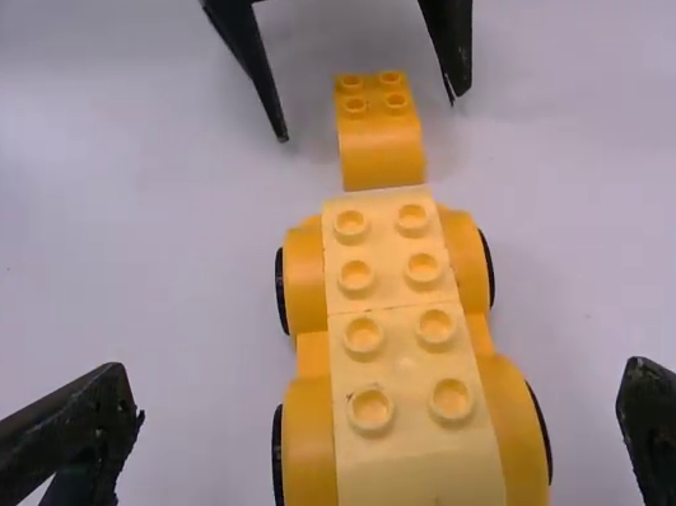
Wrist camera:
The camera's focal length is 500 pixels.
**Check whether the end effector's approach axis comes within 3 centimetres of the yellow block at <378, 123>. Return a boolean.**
true

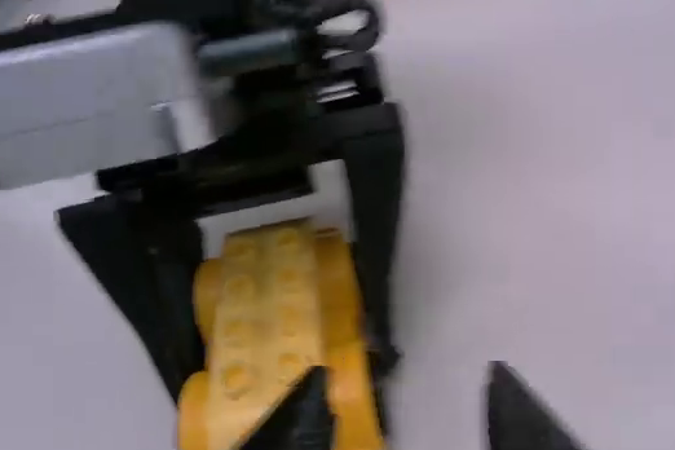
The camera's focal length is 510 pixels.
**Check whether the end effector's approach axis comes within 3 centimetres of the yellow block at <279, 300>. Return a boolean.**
false

